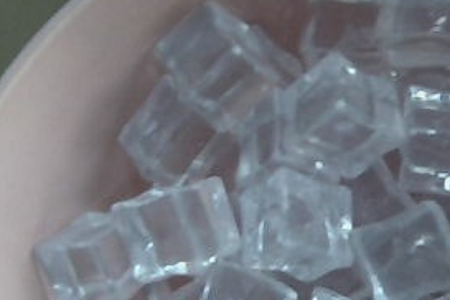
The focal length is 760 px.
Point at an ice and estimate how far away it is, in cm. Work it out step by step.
Position in the image: (178, 229)
Edge pixels: (128, 245), (232, 213)
Span in pixels = sqrt((232 - 128)^2 + (245 - 213)^2) = 109 px
Actual span ≈ 2.8 cm
Distance from the camera = focal length * actual span / span in pixels = 760 * 2.8 / 109 = 19.5 cm
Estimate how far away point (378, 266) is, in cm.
19.3
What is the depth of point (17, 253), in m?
0.193
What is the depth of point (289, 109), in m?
0.193
